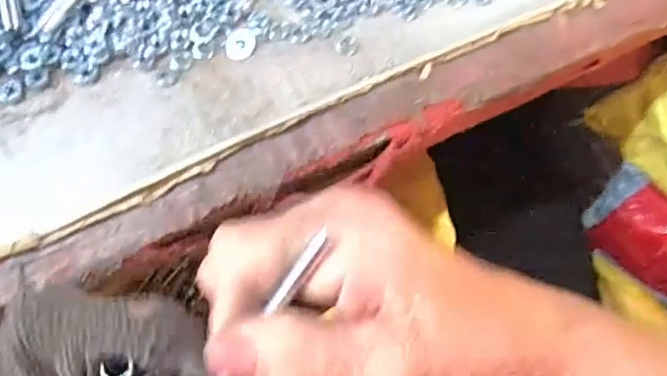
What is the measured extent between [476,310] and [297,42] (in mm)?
226

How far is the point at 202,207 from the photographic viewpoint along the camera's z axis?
1.089 feet

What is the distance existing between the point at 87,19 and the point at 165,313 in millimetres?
229

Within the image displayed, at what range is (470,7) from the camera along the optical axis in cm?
37.8

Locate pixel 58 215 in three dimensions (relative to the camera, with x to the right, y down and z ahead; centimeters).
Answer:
(-16.0, 1.6, 32.0)

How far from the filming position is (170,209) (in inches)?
13.06

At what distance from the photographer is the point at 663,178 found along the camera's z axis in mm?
493

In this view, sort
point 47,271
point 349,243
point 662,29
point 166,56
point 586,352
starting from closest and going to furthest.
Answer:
1. point 349,243
2. point 586,352
3. point 47,271
4. point 166,56
5. point 662,29

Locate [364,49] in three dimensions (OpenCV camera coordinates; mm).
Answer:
(19, -88, 366)

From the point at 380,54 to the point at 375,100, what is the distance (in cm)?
3.1

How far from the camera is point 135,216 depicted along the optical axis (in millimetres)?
329

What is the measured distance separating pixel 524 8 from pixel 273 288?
27.9cm

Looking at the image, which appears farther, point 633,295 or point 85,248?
point 633,295

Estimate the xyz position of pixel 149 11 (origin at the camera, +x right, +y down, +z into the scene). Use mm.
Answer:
(-120, -114, 357)

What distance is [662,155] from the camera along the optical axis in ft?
1.58

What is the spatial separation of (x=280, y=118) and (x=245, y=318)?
18.1cm

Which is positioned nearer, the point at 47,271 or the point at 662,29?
the point at 47,271

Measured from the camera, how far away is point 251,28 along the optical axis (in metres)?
0.36

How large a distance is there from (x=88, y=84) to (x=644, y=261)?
1.628ft

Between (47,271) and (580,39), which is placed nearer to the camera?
(47,271)

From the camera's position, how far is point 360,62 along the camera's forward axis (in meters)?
0.36

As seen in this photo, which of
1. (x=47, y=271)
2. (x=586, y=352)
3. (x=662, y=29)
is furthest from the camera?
(x=662, y=29)

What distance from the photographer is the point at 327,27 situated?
0.37m
